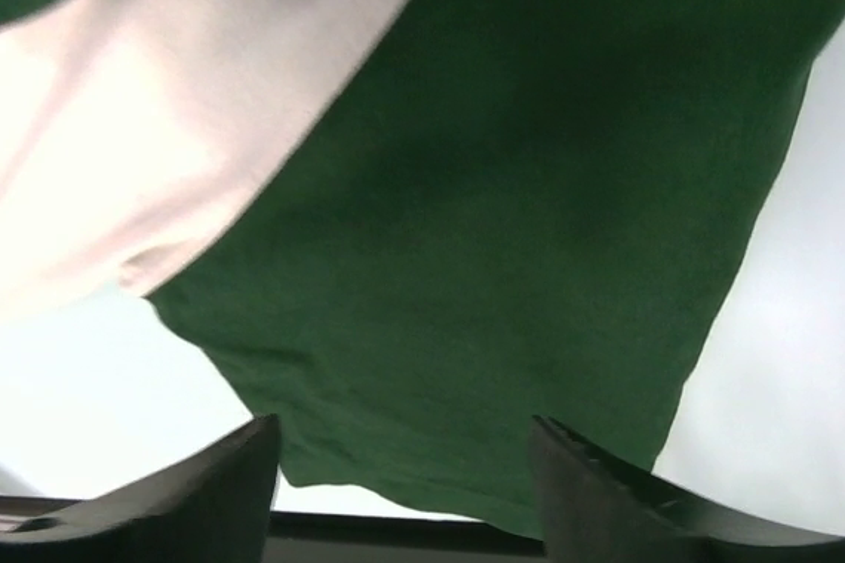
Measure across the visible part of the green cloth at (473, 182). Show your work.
Physical span ≈ 13.1 cm
Opposite edges: (324, 117), (725, 292)
Span in pixels = √((725 − 324)² + (292 − 117)²) = 438 px
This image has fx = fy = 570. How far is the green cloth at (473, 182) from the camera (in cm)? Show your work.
Distance from the camera = focal length × physical span ÷ span in pixels = 570 × 13.1 ÷ 438 = 17.0 cm
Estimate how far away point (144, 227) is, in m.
0.23
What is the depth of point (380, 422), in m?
0.27
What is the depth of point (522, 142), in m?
0.16
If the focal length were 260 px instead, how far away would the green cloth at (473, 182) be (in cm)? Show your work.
Distance from the camera = focal length × physical span ÷ span in pixels = 260 × 13.1 ÷ 438 = 7.8 cm
